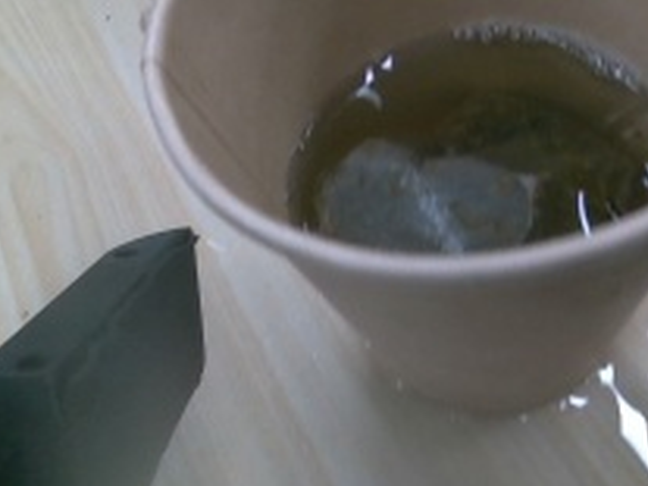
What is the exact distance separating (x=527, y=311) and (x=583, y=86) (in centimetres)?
5.5

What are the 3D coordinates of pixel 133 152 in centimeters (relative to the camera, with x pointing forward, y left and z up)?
(18.9, 5.1, 2.5)

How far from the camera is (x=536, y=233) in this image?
0.10m

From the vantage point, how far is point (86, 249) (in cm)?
17.7

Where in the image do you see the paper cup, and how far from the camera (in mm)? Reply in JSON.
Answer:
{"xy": [489, 95], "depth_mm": 112}

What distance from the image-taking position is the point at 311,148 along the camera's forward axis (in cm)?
11.3

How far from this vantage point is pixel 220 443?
14.2cm

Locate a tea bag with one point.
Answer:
(427, 202)

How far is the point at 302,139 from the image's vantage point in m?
0.11

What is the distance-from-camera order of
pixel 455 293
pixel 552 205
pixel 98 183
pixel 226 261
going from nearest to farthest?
pixel 455 293 → pixel 552 205 → pixel 226 261 → pixel 98 183

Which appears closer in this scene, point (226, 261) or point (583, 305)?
point (583, 305)

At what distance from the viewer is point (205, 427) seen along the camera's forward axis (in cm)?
14.5

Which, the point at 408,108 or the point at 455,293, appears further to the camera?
the point at 408,108

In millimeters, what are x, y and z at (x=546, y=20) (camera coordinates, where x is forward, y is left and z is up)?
(110, -37, 37)

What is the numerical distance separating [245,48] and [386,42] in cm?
3.0

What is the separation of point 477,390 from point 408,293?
2.09 inches

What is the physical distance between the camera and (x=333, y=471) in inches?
5.23

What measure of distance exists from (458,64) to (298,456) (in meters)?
0.08

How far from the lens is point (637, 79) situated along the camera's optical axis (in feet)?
0.33
